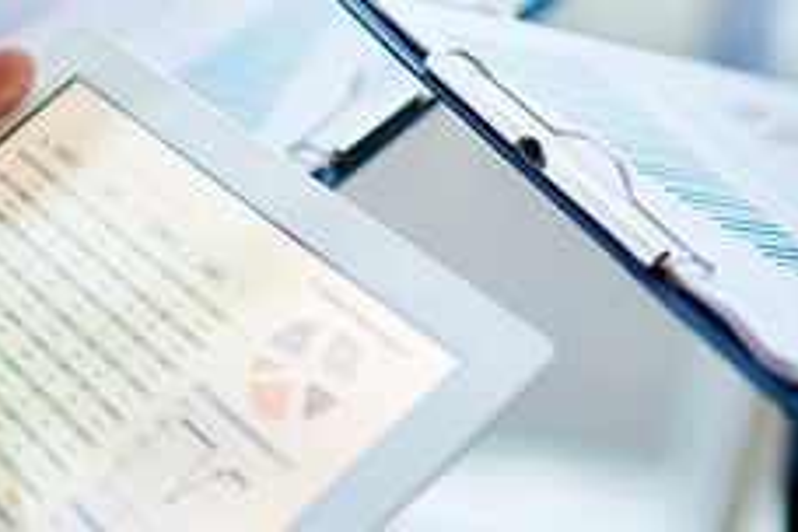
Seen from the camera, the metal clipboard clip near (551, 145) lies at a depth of 34 centimeters.
